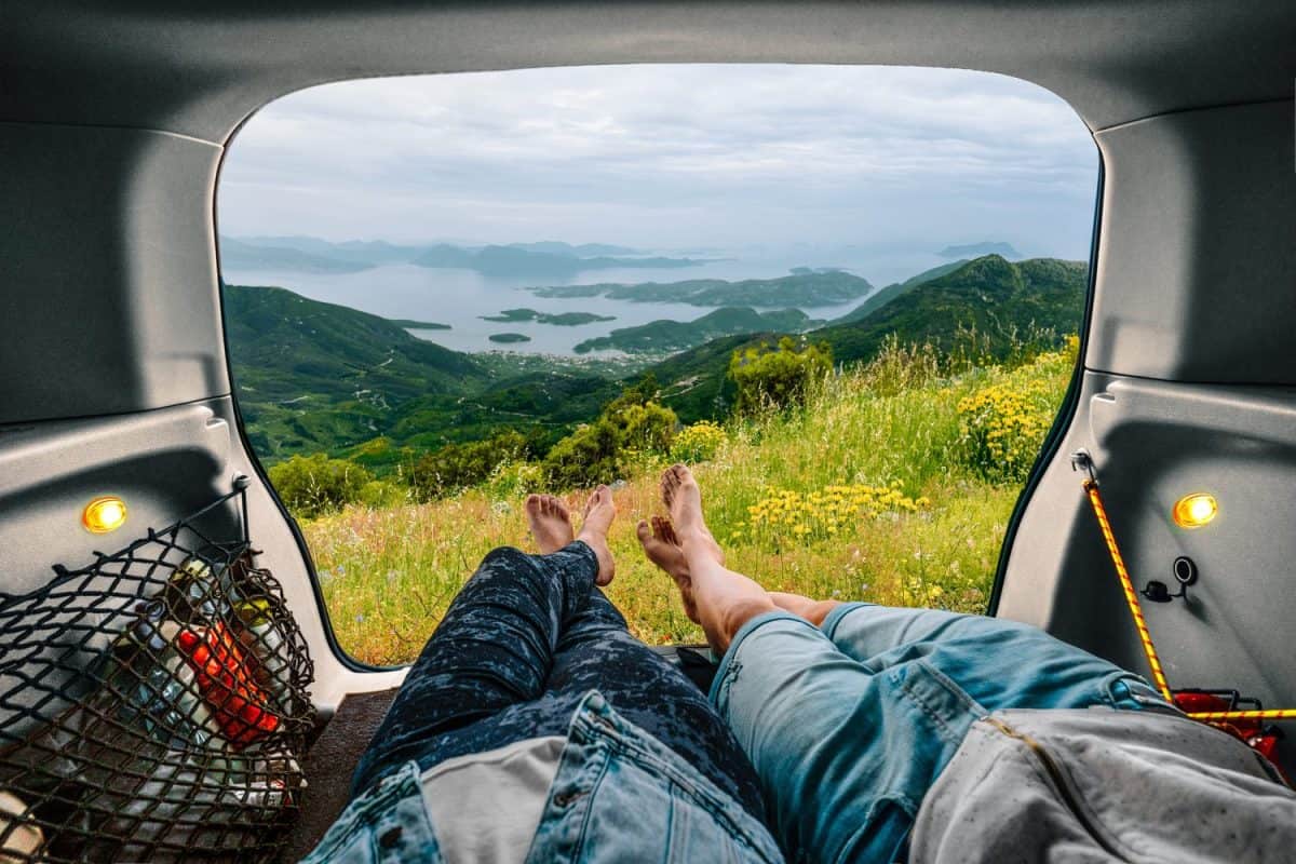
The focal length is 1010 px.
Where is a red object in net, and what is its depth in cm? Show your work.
Pixel: (227, 683)
Endpoints: (193, 629), (258, 739)
Span in pixels = √((258 − 193)² + (739 − 629)²) = 128 px
Actual span ≈ 17.0 cm
Distance from the camera = focal length × actual span / span in pixels = 1010 × 17.0 / 128 = 134.1 cm
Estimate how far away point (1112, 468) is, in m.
1.570
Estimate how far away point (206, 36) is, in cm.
131.5
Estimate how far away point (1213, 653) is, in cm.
141.7
